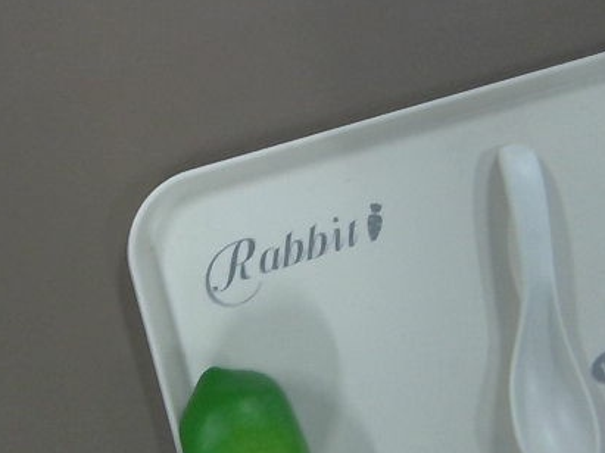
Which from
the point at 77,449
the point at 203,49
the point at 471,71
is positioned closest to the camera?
the point at 77,449

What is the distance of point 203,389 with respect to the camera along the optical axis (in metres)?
0.271

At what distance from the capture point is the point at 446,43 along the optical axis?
33.4cm

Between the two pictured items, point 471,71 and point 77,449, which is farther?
point 471,71

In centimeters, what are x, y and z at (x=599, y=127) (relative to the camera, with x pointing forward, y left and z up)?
(34.1, -14.3, 4.8)

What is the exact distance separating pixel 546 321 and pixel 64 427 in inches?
8.74

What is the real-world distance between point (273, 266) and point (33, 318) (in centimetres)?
10.8

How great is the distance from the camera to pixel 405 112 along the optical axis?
316 mm

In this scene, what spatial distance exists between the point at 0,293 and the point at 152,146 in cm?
9.3

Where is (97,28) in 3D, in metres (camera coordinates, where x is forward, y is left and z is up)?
(0.307, 0.095, 0.092)

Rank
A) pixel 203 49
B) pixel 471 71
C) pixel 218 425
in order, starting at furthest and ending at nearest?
1. pixel 471 71
2. pixel 203 49
3. pixel 218 425

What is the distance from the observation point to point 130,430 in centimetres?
29.7

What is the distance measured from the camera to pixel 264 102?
1.040ft

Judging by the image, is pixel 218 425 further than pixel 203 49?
No

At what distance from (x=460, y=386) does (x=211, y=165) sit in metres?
0.150

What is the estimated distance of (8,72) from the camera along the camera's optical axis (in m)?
0.299

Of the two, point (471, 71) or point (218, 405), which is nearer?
point (218, 405)

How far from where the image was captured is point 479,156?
33.0 centimetres

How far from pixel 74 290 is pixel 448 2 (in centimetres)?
22.3

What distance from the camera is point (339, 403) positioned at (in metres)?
0.311

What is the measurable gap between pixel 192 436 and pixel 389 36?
202 millimetres

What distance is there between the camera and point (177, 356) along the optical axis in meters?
0.299

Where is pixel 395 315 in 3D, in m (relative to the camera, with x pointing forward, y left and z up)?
(0.318, -0.042, -0.040)
